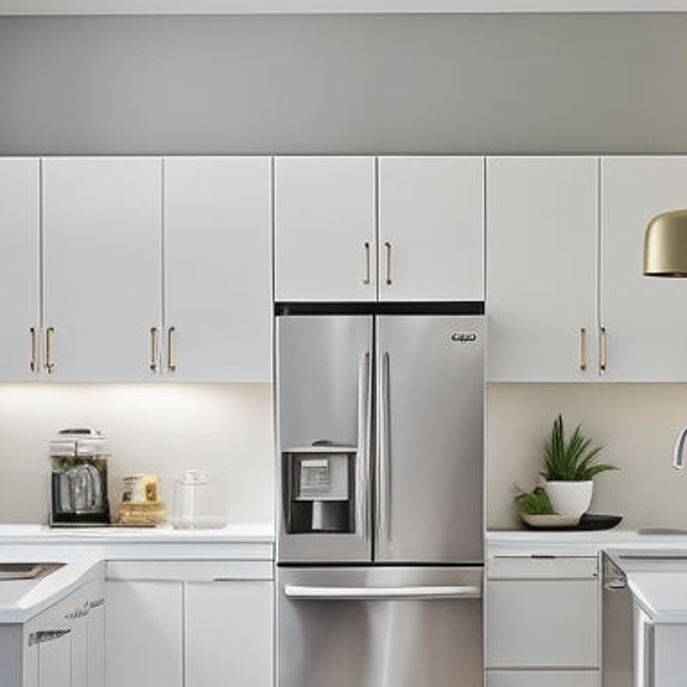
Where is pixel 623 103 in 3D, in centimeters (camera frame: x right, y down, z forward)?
(106, -91, 550)

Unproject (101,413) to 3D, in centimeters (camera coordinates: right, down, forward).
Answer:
(-95, 28, 559)

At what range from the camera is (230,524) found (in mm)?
5525

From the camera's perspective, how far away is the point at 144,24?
18.2 feet

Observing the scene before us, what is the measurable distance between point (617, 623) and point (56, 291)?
2350mm

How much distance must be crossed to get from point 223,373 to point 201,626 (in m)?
0.92

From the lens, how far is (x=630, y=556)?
4.94m

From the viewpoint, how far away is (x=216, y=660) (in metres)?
4.99

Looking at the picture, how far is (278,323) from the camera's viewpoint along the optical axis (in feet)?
16.3

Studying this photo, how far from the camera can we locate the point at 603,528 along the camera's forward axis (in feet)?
17.5

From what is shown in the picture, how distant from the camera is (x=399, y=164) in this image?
205 inches

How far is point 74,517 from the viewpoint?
17.4 ft

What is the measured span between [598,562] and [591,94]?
178 centimetres

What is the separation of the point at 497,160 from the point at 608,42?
2.36 feet

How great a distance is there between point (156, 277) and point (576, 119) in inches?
67.1

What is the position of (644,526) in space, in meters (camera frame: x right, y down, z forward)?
(1.18, 0.71, 5.52)

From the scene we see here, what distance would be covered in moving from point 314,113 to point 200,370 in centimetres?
109

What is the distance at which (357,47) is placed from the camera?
18.1 feet
